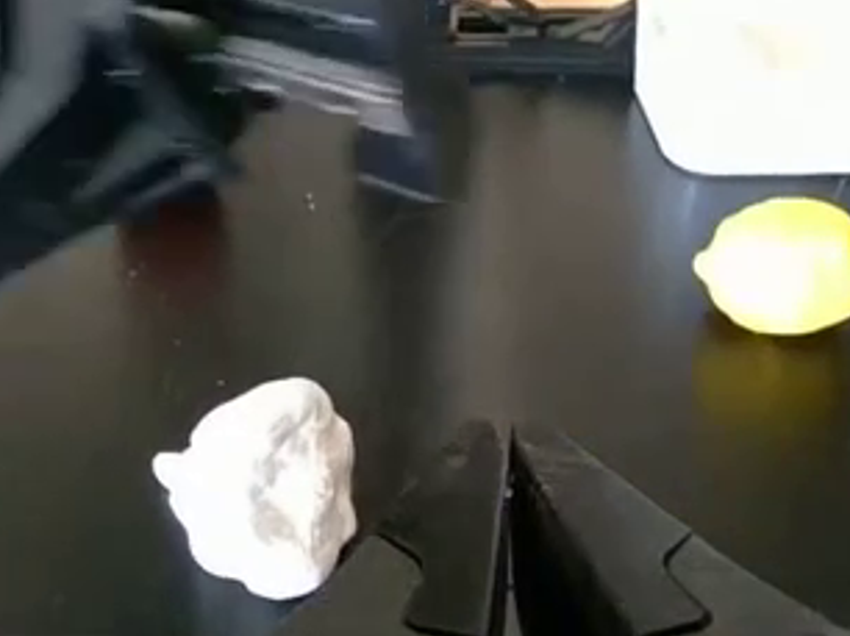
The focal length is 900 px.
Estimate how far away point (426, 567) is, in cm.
6.8
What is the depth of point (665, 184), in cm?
44.6
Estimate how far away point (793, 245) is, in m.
0.340
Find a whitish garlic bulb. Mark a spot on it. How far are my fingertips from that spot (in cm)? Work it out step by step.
Where the fingertips would meet: at (514, 467), depth: about 11.0 cm
Whitish garlic bulb: at (265, 484), depth: about 24.0 cm
Ahead = object depth - fingertip depth = 24.0 - 11.0 = 13.0 cm
Right of the fingertips: about -5.4 cm
Down from the fingertips: about 2.7 cm
Total distance = sqrt(ahead^2 + right^2 + down^2) = sqrt(13.0^2 + (-5.4)^2 + 2.7^2) = 14.3 cm
